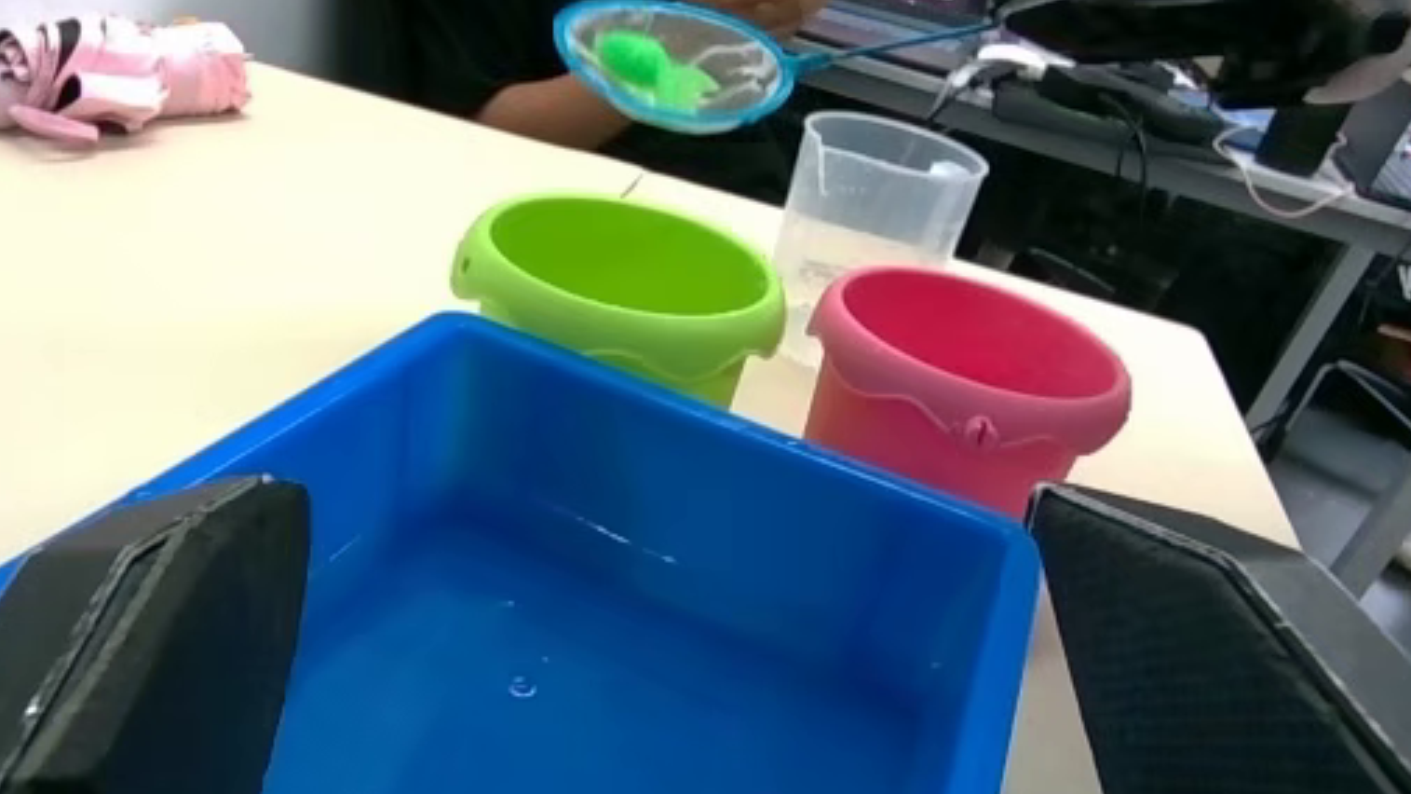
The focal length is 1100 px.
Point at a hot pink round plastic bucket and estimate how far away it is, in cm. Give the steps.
Position in the image: (962, 387)
Opposite edges: (815, 334), (1107, 438)
Size in pixels = sqrt((1107 - 815)^2 + (438 - 334)^2) = 310 px
Actual size: about 10.2 cm
Depth = focal length * actual size / size in pixels = 1100 * 10.2 / 310 = 36.2 cm
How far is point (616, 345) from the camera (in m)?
0.351
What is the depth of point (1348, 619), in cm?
6.8
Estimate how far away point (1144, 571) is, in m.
0.081
